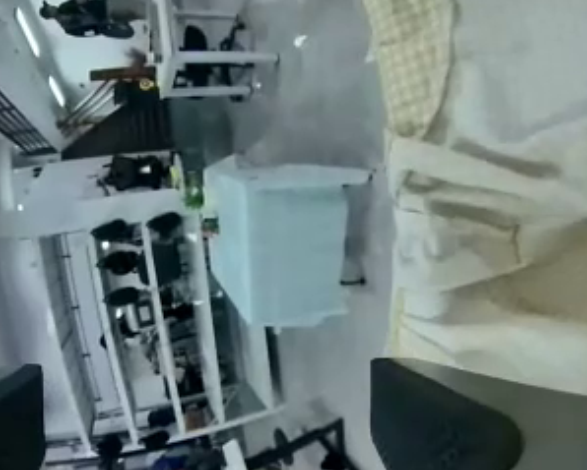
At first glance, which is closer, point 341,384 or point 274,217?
point 274,217

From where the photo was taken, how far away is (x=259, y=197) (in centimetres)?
110.4

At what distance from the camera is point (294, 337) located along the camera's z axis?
243.8cm

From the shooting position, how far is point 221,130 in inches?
126.03

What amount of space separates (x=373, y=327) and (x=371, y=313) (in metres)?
0.076

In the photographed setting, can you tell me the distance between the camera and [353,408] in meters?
1.813

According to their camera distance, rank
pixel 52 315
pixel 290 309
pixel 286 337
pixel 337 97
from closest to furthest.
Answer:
pixel 290 309, pixel 337 97, pixel 52 315, pixel 286 337

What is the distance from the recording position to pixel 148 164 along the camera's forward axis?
380.0 cm

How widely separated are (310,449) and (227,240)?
2.254 m

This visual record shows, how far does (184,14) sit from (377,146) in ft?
6.434

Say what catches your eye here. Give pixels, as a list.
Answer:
- shirt (558,18)

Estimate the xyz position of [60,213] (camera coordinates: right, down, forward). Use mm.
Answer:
(-2073, -185, 2135)

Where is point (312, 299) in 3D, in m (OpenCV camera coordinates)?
(0.090, 0.295, 1.371)

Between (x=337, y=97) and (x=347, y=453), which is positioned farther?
(x=347, y=453)

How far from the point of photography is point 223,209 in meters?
1.341

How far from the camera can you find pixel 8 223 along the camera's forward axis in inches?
74.25

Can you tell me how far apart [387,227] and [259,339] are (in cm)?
176.3

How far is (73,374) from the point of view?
1.961 m
